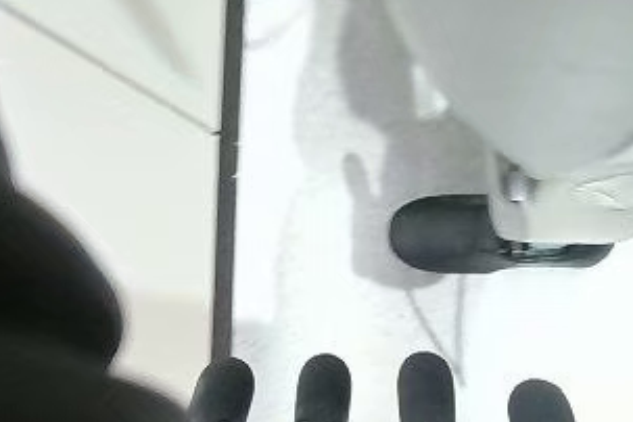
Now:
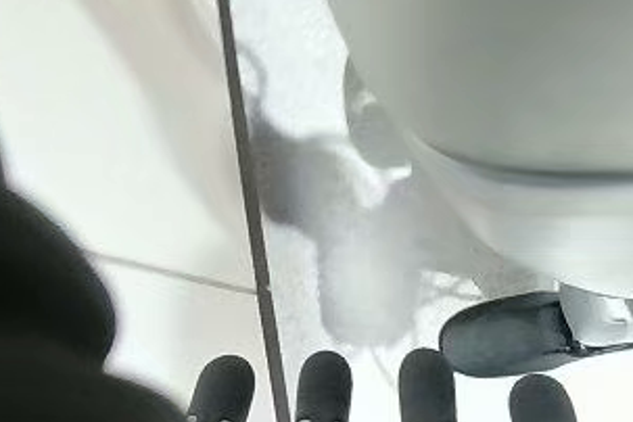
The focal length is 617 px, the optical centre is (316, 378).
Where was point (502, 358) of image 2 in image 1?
[442, 250]
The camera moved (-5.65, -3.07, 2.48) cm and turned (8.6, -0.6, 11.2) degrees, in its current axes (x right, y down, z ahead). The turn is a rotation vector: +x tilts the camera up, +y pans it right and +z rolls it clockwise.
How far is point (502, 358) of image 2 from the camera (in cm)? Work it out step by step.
In image 1: (442, 250)
Lens distortion: small
Without the rotation = (442, 250) rotated by (-8.6, 0.6, -11.2) degrees = (428, 322)
Disparity in x = 428 - 502 = -74 px
Pixels from centre = 428 - 316 = 112 px
Depth = (focal length * move right - pixels from centre * move ahead) / disparity = (617 * (-5.65) - 112 * 2.48) / (-74) = (-3486.05 - 277.76) / (-74) = -3763.81 / (-74) = 50.9 cm
